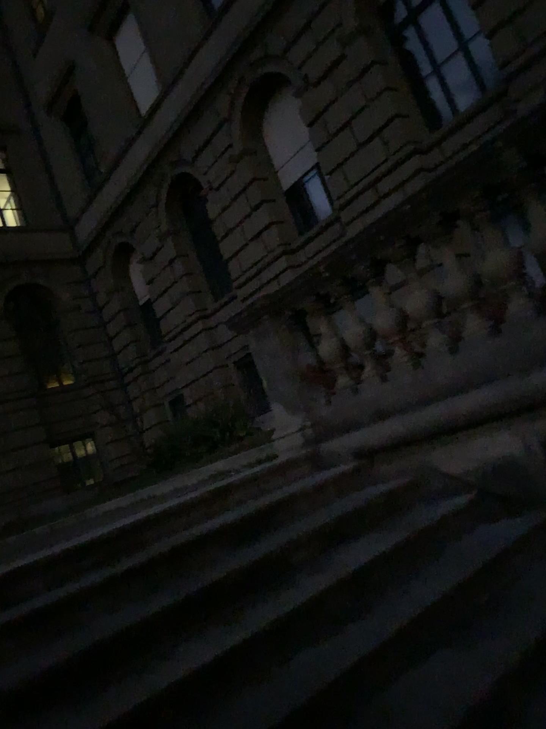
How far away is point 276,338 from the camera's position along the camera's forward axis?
13.8 ft

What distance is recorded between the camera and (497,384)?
2.89m

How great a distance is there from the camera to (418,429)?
317 cm

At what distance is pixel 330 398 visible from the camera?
13.0 ft

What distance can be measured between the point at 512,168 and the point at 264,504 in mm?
2016

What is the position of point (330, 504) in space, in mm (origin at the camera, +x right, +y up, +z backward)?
(298, -752, -3084)

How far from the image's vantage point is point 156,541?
2809mm

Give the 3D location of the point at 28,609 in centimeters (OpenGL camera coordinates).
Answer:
(-91, -95, -227)

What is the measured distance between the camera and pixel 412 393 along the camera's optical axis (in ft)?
11.3

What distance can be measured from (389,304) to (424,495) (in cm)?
111

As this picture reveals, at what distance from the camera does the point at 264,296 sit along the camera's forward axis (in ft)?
13.5

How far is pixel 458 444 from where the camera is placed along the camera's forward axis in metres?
3.11

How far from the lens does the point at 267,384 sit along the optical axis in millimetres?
4250

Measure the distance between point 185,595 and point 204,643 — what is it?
1.14ft

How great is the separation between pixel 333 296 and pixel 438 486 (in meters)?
1.36

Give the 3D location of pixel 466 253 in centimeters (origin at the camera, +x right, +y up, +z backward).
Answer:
(101, 53, -312)
